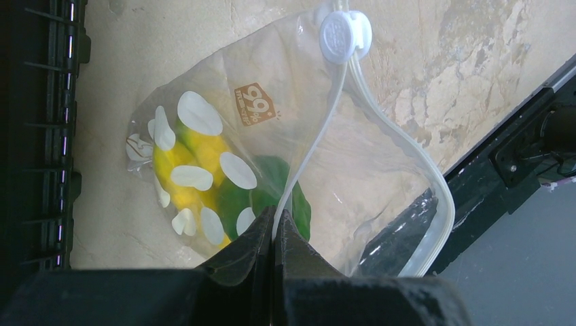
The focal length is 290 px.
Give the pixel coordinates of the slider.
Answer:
(345, 36)

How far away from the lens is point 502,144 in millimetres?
395

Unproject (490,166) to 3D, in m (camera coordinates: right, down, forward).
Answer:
(0.277, 0.004, 0.405)

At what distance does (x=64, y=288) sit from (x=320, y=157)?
31.3cm

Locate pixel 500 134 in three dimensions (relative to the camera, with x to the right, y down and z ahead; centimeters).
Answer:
(28.5, -4.1, 39.6)

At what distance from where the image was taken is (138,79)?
263 millimetres

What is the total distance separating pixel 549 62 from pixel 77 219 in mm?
599

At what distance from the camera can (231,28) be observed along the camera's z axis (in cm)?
27.4

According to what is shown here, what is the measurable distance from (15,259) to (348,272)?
0.33m

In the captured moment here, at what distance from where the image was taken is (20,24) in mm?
136

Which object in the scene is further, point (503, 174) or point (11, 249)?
point (503, 174)

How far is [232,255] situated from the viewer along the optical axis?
0.284ft

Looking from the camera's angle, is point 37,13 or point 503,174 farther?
point 503,174

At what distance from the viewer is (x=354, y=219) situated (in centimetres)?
37.0

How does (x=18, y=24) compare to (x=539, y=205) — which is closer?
(x=18, y=24)

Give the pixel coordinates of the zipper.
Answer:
(445, 204)

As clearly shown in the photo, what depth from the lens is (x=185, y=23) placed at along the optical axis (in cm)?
26.3

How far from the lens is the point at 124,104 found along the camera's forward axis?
26.5cm

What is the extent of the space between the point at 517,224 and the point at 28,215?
57.5 centimetres
